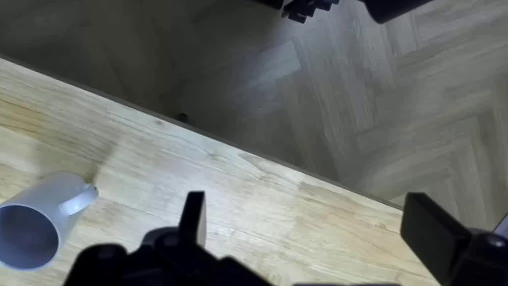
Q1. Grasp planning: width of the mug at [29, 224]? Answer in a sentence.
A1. Width-wise, the mug at [29, 224] comes in at 72 millimeters.

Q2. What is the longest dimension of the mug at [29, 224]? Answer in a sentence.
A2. The true length of the mug at [29, 224], not its pixel size, is 136 millimeters.

